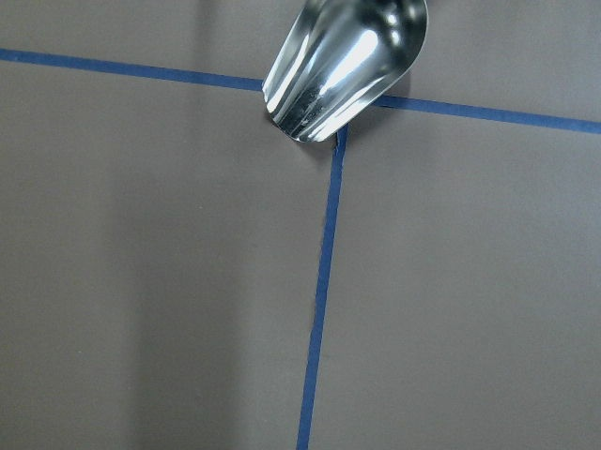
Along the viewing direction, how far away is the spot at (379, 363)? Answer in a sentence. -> Its depth is about 37.5 cm.
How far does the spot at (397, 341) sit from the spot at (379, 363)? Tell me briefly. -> Roughly 2.4 cm in a straight line.
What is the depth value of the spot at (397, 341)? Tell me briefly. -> About 37.5 cm from the camera.
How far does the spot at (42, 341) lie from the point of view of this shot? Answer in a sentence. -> That's 37.4 cm.
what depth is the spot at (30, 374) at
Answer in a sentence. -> That's 37.4 cm.
